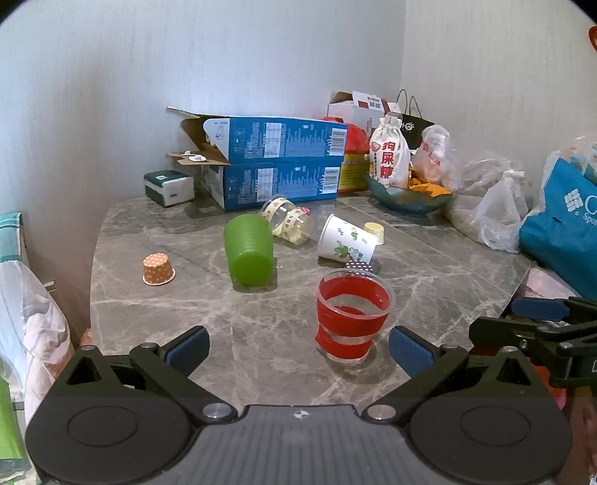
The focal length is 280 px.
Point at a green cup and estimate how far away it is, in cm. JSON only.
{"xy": [248, 250], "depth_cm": 33.7}
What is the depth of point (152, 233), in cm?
47.8
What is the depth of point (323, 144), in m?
0.621
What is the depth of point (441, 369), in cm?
7.5
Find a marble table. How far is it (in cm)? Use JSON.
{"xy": [187, 310], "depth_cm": 31.1}
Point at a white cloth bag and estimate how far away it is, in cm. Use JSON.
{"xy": [388, 157], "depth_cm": 60.7}
